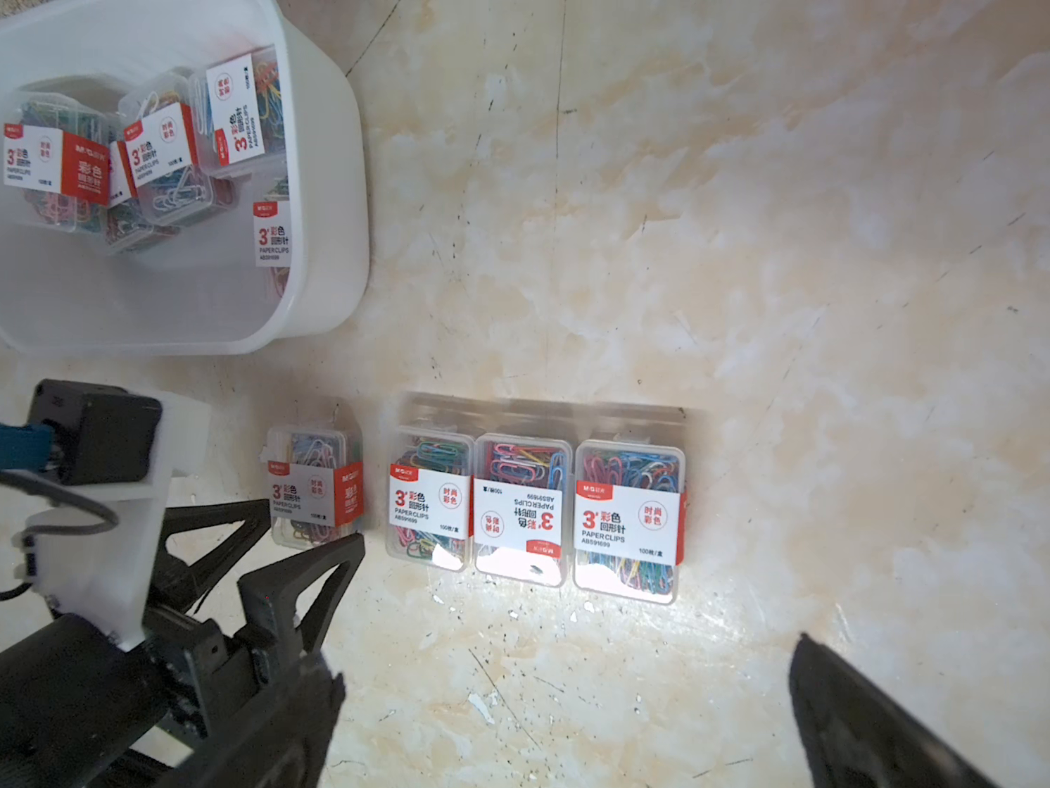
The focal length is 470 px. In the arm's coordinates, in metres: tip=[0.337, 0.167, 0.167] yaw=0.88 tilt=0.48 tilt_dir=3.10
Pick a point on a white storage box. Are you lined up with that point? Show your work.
White storage box: pixel (186, 297)
Spot straight below the gripper: (650, 502)
Error right in the image ≈ -0.310 m
Error up in the image ≈ 0.099 m
Image right, in the arm's axes = (cos(yaw), sin(yaw)) = (cos(0.88), sin(0.88)) = (0.637, 0.771)
Image up, in the arm's axes = (-sin(yaw), cos(yaw)) = (-0.771, 0.637)
Move = error right * image right + error up * image up = -0.310 * (0.637, 0.771) + 0.099 * (-0.771, 0.637) = (-0.274, -0.176) m
Target = tip + move = (0.337, 0.167) + (-0.274, -0.176) = (0.063, -0.009) m
Distance to move = sqrt((-0.274)^2 + (-0.176)^2) = 0.326 m
Lined up (within 0.02 m)? 0.326 >= 0.02, so no
